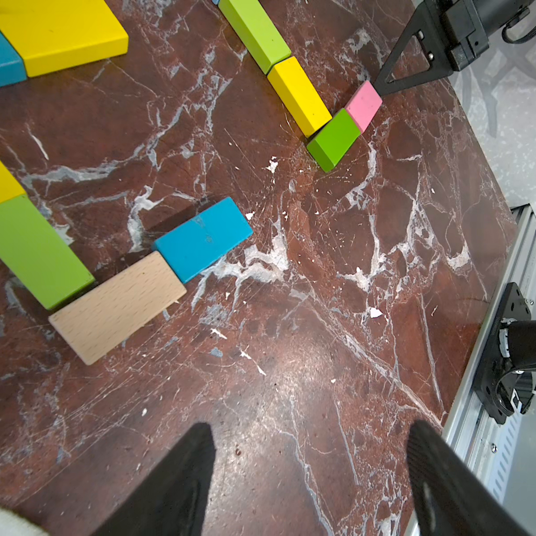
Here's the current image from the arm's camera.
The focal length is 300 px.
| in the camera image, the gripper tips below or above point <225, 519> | above |
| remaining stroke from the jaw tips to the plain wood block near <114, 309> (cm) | 7.1 |
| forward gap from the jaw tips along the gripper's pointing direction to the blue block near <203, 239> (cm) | 11.9 |
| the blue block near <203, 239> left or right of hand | left |
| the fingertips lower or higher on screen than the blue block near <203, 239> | lower |
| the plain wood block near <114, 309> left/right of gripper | left |
